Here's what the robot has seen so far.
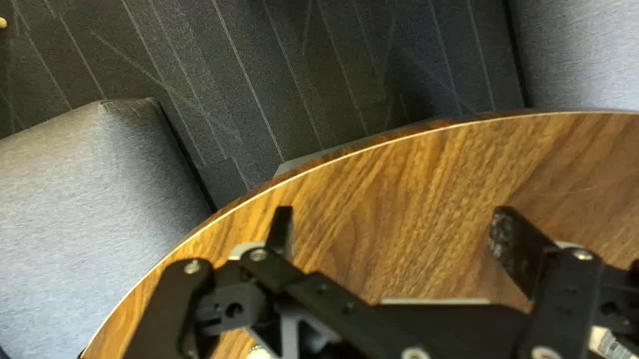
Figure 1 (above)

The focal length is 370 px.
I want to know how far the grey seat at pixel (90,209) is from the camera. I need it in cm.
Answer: 91.5 centimetres
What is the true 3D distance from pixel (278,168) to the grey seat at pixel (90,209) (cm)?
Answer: 57.7 centimetres
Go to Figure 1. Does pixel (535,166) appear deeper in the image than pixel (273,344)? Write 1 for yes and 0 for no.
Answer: 1
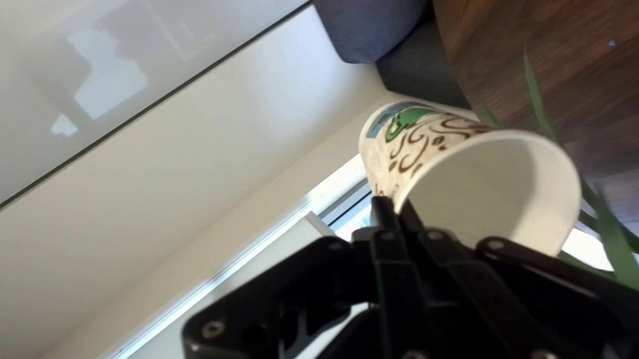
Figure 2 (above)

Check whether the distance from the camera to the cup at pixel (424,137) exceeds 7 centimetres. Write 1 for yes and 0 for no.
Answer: 1
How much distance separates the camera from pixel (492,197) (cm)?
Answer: 20.5 centimetres
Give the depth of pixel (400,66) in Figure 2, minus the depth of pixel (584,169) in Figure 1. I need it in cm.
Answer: 149.1 centimetres
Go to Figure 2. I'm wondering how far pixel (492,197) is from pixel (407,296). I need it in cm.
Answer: 14.0 centimetres
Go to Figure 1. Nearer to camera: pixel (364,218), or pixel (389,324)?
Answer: pixel (389,324)
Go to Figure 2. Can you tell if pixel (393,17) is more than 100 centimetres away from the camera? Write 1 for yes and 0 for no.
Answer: 1
